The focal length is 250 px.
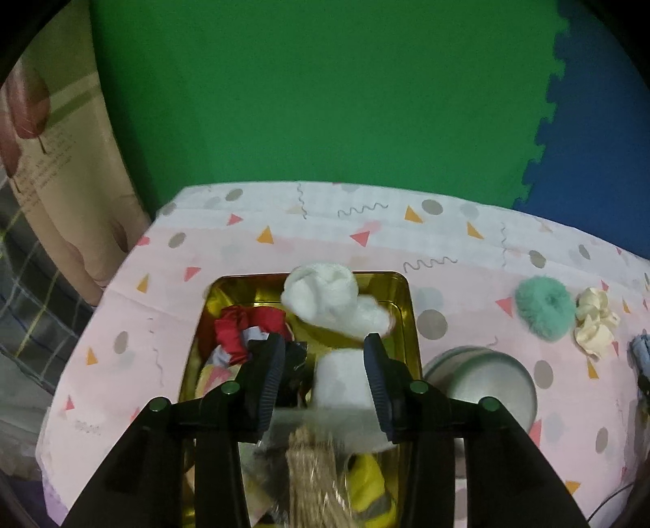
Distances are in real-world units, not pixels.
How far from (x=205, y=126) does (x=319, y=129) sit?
0.206 metres

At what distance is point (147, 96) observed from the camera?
294 millimetres

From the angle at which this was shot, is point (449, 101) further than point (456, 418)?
Yes

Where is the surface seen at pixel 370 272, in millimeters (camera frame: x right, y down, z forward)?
(39, -3, 206)

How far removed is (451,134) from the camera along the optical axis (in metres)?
0.269

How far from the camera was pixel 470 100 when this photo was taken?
0.730 feet

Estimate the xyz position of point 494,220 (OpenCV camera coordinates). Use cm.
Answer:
(24.6, -8.0, 29.4)

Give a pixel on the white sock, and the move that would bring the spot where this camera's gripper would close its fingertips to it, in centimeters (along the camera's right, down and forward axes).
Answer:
(336, 305), offset (1.0, -1.4, 4.4)

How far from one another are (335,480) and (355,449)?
24mm

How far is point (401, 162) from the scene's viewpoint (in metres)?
0.323

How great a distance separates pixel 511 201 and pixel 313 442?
1.398 ft

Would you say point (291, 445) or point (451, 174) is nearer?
point (291, 445)

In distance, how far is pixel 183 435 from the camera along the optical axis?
0.062 metres

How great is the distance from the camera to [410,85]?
235 millimetres

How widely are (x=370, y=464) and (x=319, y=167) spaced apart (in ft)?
1.241

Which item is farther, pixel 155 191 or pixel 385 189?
pixel 155 191

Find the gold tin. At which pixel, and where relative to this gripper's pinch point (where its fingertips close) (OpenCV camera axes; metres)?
[408,309], offset (0.066, -0.009, 0.054)

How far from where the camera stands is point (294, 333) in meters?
0.223

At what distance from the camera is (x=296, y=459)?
0.373 ft
